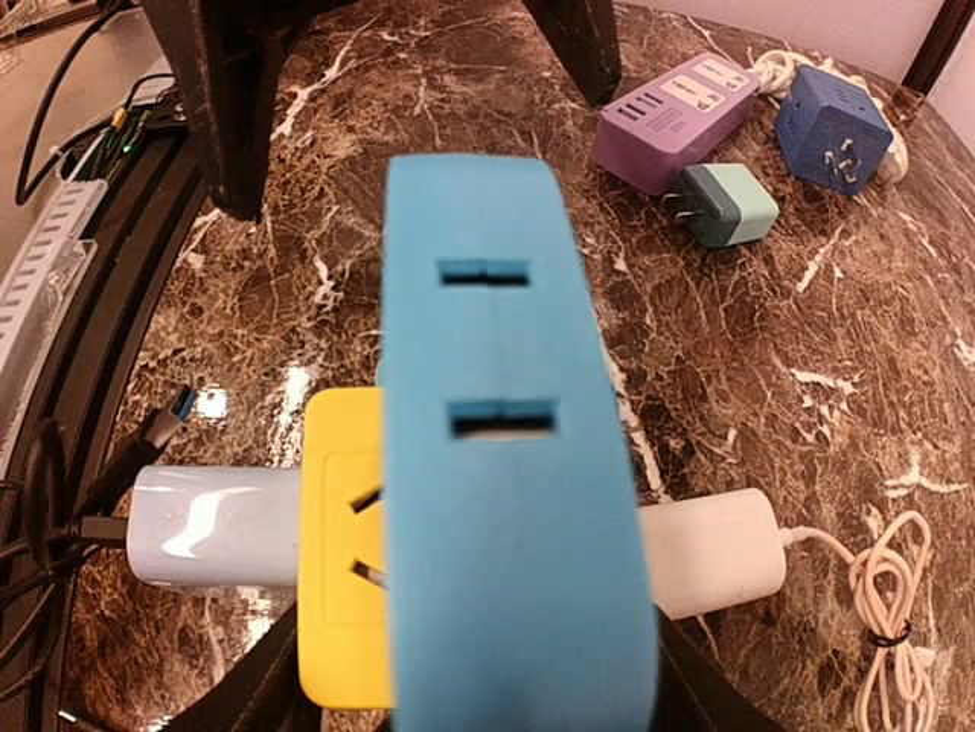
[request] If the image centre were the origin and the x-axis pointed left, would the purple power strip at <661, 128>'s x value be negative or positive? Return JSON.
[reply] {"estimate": "negative"}
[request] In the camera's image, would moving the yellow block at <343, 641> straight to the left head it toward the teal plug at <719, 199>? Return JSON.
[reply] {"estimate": "no"}
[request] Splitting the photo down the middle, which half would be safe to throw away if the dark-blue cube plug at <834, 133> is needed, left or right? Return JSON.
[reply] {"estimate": "left"}
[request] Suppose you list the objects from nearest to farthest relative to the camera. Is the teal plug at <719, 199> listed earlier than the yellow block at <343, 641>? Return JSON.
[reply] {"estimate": "no"}
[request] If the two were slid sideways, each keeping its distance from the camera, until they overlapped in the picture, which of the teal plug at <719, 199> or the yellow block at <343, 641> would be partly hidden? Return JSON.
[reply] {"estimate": "the teal plug"}
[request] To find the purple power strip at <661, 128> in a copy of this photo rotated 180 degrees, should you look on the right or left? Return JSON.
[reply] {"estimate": "left"}
